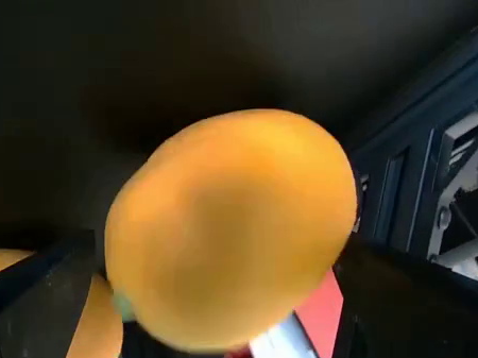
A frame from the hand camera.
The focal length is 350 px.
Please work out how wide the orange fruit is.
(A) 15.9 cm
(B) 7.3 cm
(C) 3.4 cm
(B)
